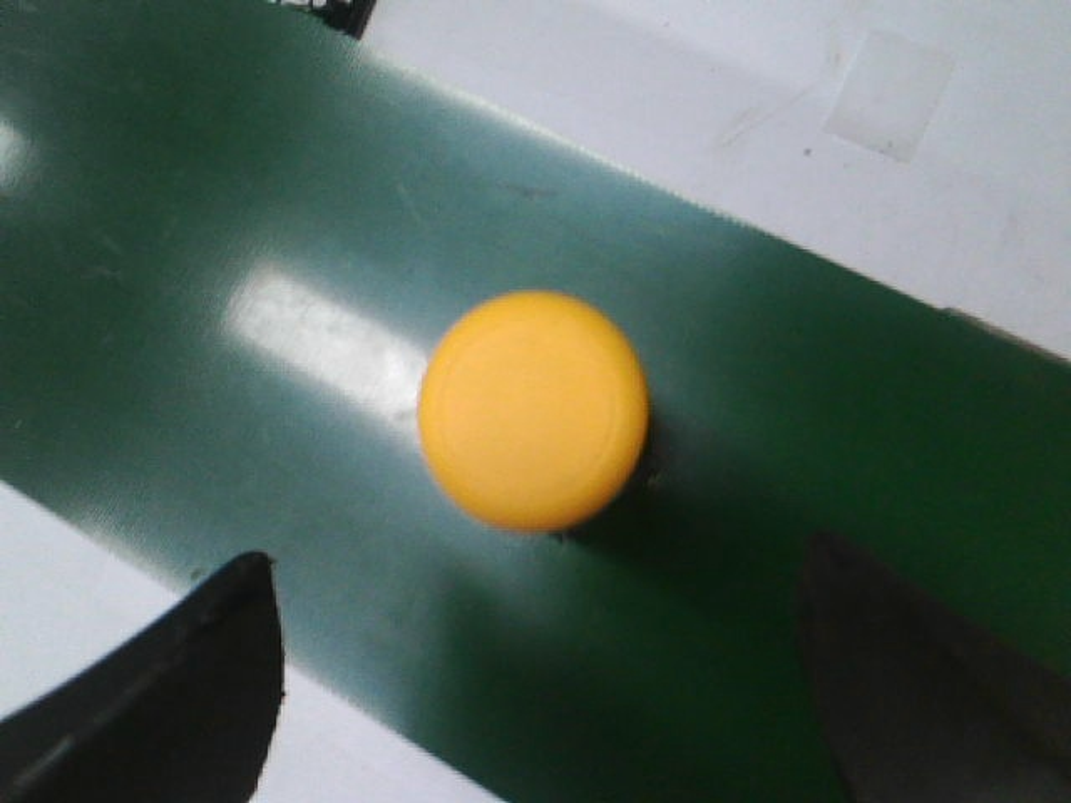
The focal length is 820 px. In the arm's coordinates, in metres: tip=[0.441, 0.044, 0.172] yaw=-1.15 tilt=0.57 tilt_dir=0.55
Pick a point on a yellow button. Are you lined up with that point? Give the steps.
Yellow button: pixel (532, 393)
Going straight down, the gripper lands at: (579, 585)
Offset right in the picture ~ -0.002 m
Offset up in the picture ~ 0.033 m
Picture right, in the arm's axes = (cos(yaw), sin(yaw)) = (cos(-1.15), sin(-1.15)) = (0.408, -0.913)
Picture up, in the arm's axes = (-sin(yaw), cos(yaw)) = (0.913, 0.408)
Move = offset right * picture right + offset up * picture up = -0.002 * (0.408, -0.913) + 0.033 * (0.913, 0.408) = (0.029, 0.015) m
Target = tip + move = (0.441, 0.044) + (0.029, 0.015) = (0.470, 0.059) m
Distance to move = sqrt(0.029**2 + 0.015**2) = 0.033 m
Lined up (within 0.02 m)? 0.033 >= 0.02, so no
